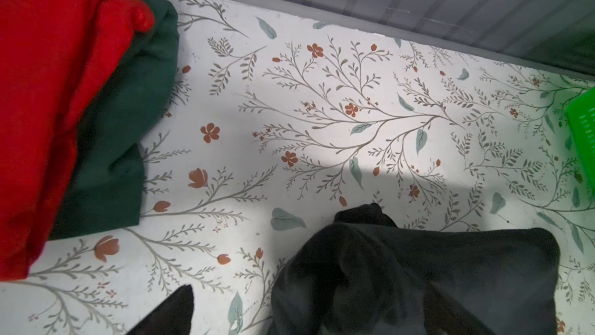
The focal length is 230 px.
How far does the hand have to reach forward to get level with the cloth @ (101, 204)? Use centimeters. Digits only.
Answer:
7.2
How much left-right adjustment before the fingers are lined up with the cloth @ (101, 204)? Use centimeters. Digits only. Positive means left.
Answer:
+14.1
